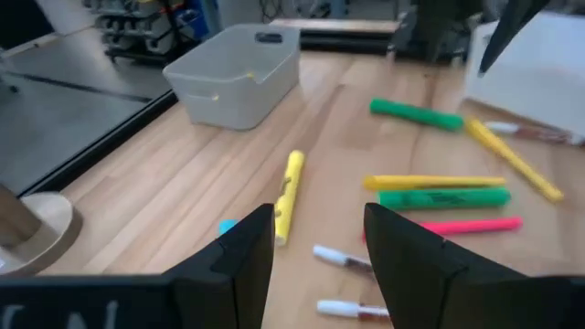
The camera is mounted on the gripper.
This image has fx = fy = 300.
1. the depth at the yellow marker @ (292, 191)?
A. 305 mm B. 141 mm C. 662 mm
A
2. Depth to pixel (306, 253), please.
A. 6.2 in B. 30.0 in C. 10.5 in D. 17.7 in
C
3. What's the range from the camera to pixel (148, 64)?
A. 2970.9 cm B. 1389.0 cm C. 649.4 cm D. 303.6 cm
D
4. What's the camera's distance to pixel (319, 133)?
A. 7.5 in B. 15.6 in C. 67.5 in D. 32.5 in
B
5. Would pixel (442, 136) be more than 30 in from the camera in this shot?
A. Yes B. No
B
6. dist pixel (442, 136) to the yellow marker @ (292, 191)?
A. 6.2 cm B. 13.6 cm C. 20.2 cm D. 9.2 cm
C
